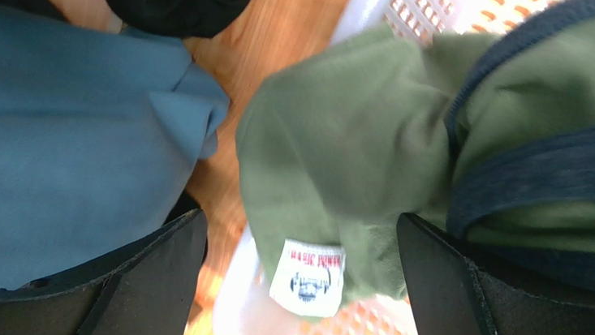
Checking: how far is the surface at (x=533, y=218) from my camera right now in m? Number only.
0.082
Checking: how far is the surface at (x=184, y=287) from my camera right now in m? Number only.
0.120
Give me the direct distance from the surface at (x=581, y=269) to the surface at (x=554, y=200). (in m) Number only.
0.016
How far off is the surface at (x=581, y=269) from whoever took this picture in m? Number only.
0.073
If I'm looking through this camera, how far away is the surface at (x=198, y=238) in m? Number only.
0.137
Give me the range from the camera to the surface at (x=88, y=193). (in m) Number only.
0.160
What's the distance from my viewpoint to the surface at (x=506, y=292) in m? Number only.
0.070
